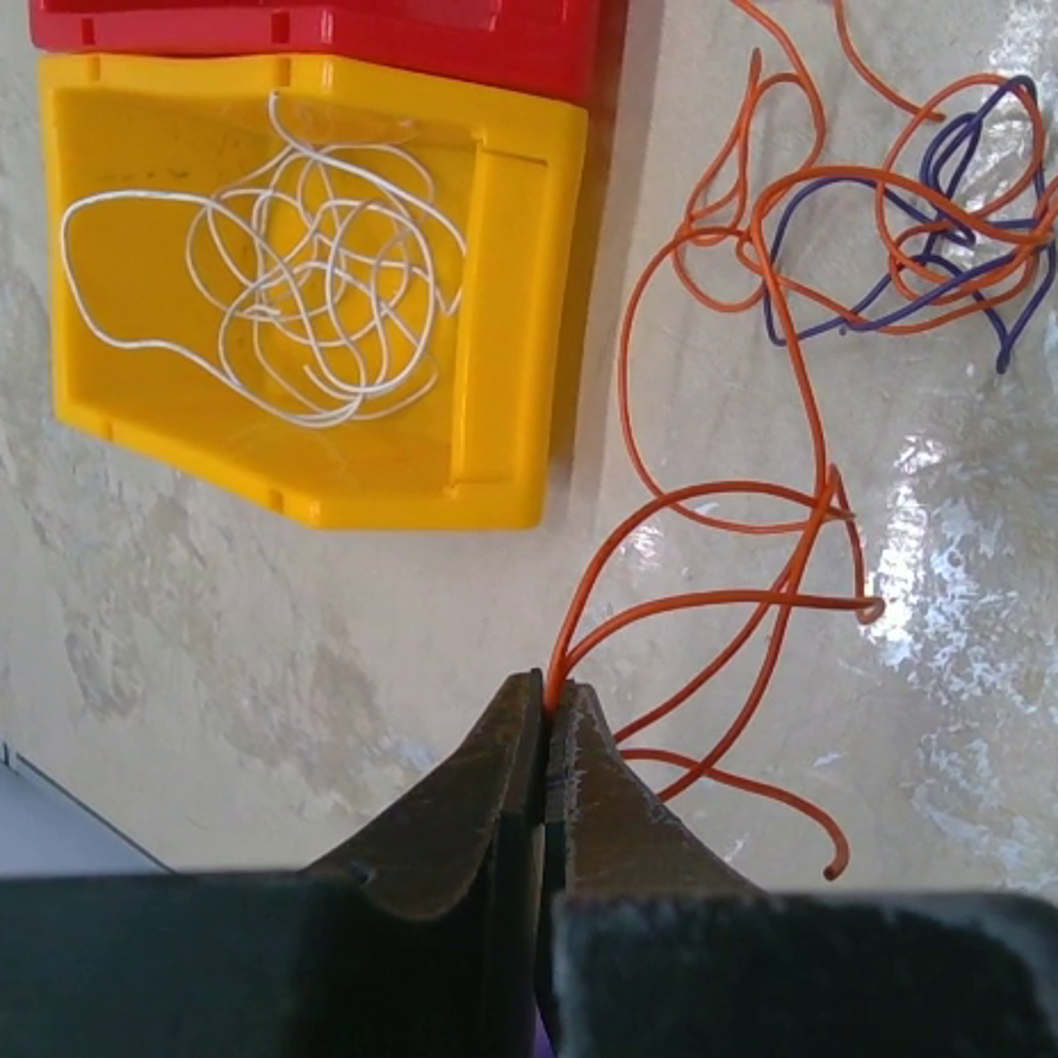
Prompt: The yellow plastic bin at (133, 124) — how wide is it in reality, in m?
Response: 0.120

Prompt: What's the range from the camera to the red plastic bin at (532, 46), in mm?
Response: 228

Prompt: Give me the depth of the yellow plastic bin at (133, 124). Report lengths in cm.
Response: 29.4

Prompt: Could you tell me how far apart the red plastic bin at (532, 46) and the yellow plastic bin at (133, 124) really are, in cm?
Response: 15.5

